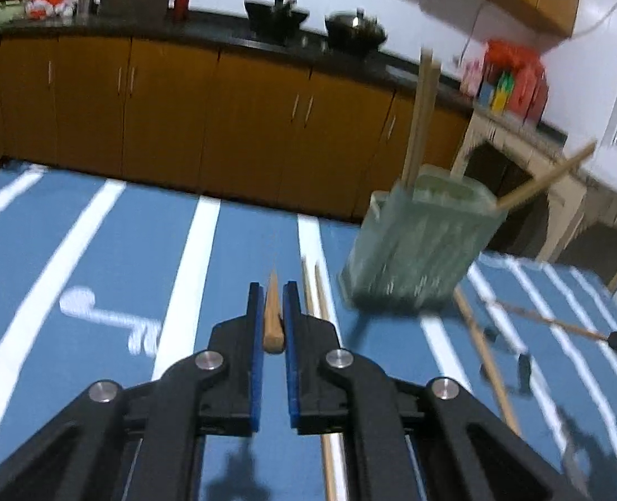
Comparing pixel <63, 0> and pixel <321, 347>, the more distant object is pixel <63, 0>.
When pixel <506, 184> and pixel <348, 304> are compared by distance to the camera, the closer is pixel <348, 304>.
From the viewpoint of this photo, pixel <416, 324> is 36.2 centimetres away.
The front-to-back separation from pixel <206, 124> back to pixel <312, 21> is 22.8 centimetres.
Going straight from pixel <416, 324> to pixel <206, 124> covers 127.4 centimetres.
